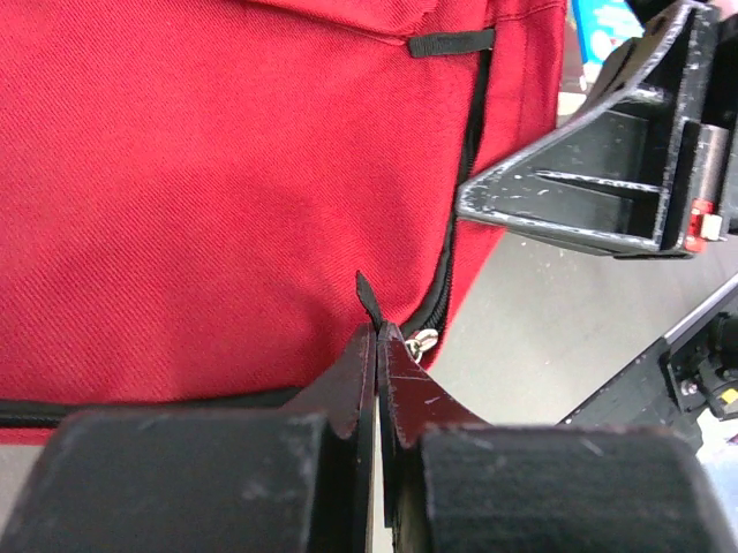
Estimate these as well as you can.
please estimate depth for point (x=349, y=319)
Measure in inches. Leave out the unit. 7.8
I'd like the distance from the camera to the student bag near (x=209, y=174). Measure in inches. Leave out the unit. 7.3
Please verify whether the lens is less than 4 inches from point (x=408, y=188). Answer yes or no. no
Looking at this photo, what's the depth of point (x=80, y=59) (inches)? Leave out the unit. 6.9
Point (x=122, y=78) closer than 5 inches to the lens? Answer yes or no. no
